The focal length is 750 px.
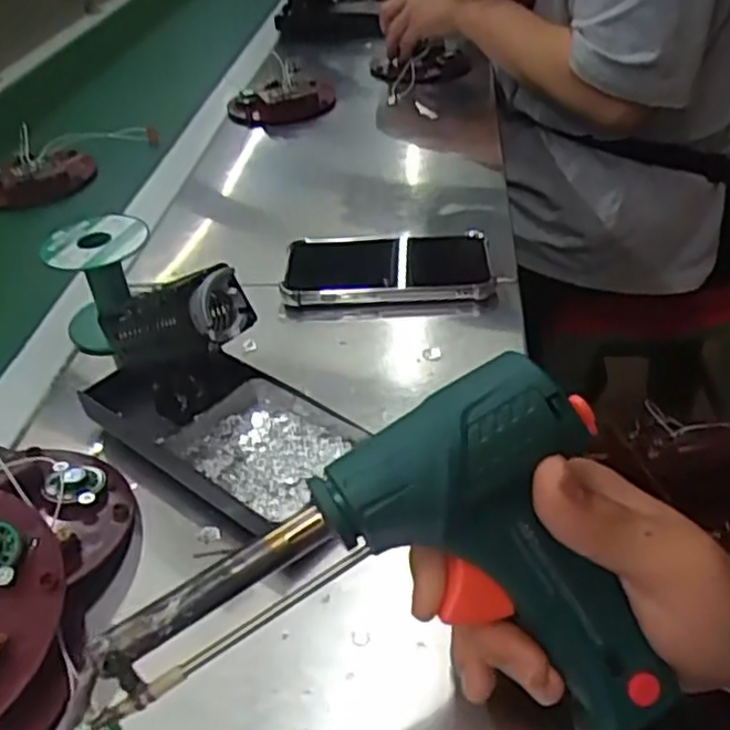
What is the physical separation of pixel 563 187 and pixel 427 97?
0.657 feet

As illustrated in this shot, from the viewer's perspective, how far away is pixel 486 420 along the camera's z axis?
240 millimetres

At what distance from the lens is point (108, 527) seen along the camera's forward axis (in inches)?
14.61

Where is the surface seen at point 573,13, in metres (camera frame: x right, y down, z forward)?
(0.207, -0.349, 0.745)

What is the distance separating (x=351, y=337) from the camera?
1.749ft

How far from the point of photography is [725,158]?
877 millimetres

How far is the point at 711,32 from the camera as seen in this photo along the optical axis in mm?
718

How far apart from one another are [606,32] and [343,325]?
1.357 ft

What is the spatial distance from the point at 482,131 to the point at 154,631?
73.2 centimetres

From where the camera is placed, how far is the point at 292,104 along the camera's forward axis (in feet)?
2.694

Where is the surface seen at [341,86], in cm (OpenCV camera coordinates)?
(-3.6, -42.4, 114.1)

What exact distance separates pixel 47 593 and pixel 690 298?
0.884 m

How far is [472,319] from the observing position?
0.523 meters

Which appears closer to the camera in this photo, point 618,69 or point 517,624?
point 517,624

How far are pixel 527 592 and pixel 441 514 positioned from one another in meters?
0.047

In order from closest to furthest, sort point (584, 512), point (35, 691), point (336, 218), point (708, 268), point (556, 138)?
1. point (584, 512)
2. point (35, 691)
3. point (556, 138)
4. point (708, 268)
5. point (336, 218)

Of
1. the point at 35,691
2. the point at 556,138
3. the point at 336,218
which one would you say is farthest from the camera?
the point at 336,218

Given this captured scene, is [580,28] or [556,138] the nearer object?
[580,28]

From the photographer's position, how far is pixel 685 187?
876mm

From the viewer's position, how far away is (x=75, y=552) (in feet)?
1.144

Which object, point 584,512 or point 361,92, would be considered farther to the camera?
point 361,92

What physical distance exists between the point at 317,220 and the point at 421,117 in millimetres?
288

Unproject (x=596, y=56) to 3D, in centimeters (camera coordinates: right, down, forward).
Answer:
(21.7, -28.8, 70.1)
